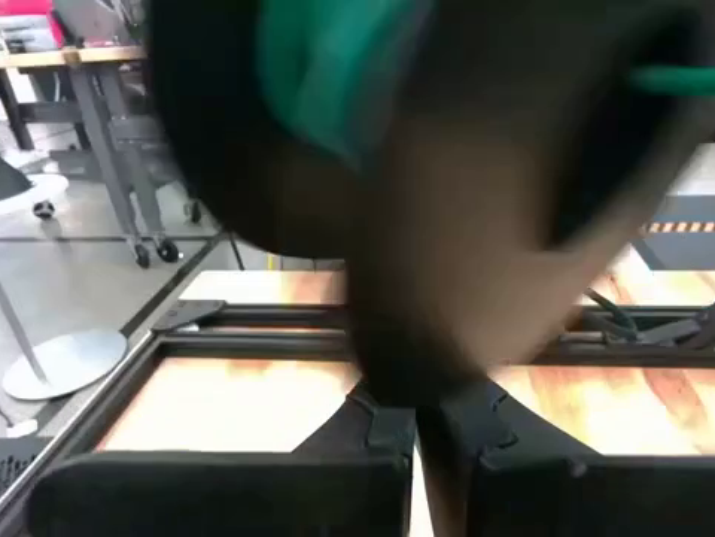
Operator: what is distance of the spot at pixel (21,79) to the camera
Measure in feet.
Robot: 9.4 feet.
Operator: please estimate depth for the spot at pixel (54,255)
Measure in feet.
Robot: 8.7 feet.
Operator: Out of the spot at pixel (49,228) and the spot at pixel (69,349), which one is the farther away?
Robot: The spot at pixel (49,228).
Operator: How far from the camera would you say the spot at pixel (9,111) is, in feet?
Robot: 9.4 feet.
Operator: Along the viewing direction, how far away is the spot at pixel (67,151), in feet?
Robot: 10.2 feet.
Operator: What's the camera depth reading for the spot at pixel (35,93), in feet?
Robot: 9.5 feet.
